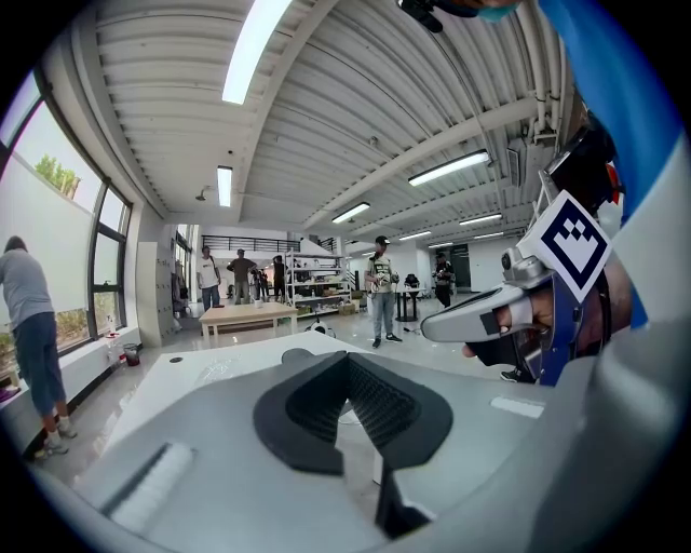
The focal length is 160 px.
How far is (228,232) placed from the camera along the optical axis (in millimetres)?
5054

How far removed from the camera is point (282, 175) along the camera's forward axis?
8.169 ft

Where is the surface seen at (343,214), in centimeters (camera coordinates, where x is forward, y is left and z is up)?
(348.8, -1.7, 127.8)

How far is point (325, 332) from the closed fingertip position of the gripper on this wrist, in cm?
255.4

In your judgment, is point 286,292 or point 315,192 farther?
point 286,292

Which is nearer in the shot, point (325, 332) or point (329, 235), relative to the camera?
point (325, 332)

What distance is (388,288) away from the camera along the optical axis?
7.909ft

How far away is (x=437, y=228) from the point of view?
16.620 feet

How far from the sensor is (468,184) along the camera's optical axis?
2.657 m

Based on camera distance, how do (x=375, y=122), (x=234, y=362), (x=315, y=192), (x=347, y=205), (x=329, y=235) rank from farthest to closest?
(x=329, y=235), (x=347, y=205), (x=315, y=192), (x=375, y=122), (x=234, y=362)

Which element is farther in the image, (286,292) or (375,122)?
(286,292)

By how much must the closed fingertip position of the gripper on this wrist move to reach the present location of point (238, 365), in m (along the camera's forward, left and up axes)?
(0.383, 0.398, -0.296)

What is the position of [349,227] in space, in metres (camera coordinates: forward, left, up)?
(5.222, -0.203, 1.465)

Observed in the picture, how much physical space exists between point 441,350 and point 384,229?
424.5 cm

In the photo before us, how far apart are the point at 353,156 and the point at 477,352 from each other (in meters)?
2.723

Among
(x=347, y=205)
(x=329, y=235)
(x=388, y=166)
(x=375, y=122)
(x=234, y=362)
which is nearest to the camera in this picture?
(x=234, y=362)

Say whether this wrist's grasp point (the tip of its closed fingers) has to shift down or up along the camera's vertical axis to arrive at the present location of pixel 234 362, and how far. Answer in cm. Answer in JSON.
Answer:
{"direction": "down", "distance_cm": 29.7}

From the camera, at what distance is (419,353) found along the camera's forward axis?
2.082m

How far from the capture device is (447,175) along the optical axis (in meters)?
2.483

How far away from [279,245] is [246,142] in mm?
4510

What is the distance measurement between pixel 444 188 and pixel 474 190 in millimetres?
695

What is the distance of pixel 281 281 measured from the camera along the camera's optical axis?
4838 millimetres

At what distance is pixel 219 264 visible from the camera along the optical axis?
5275 mm

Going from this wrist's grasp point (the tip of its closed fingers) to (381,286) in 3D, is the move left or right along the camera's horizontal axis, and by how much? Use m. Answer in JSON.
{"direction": "right", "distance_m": 0.570}

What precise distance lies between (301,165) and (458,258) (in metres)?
6.126

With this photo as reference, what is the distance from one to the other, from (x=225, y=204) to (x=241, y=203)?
414 millimetres

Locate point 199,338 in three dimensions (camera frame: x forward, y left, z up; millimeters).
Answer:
(2459, 2851, -1328)
